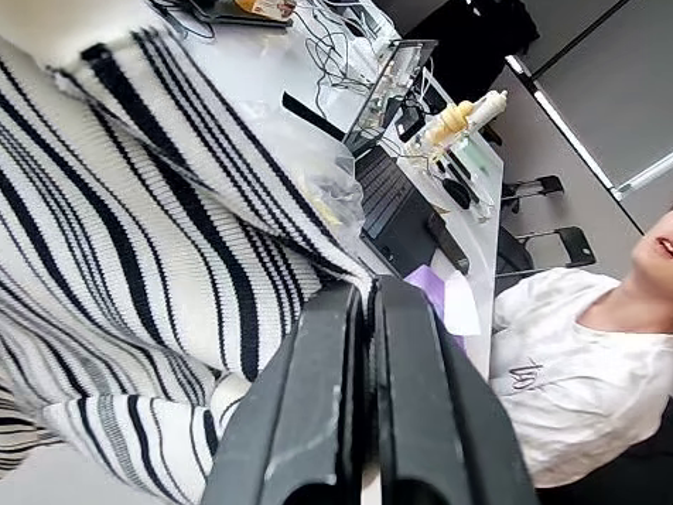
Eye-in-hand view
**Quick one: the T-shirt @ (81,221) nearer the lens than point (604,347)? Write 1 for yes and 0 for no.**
1

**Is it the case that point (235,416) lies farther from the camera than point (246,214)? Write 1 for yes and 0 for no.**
0

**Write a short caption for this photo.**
A gripper holds striped knit fabric beside a cluttered desk while a person sits nearby.

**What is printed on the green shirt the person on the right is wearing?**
The shirt is white, with a small dark scribble-like design.

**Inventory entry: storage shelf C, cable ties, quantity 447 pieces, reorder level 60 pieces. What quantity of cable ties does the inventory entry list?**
The entry lists 447 pieces of cable ties.

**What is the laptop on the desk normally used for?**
A laptop is normally used for computing tasks such as typing, browsing and running programs.

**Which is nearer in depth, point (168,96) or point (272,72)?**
point (168,96)

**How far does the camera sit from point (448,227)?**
36 inches

